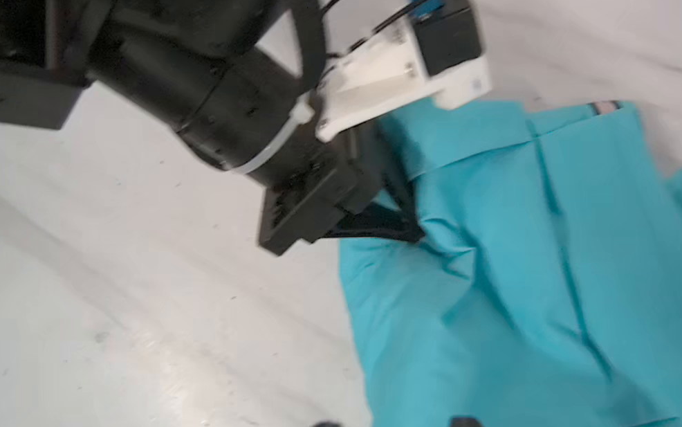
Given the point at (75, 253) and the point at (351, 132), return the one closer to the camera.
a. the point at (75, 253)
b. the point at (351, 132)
b.
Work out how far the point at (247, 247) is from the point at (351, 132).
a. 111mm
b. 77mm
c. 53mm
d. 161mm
d.
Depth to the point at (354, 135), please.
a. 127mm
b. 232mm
b.
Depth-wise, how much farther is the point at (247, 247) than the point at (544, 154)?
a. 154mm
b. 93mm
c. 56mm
c.
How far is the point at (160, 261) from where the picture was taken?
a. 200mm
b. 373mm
b.
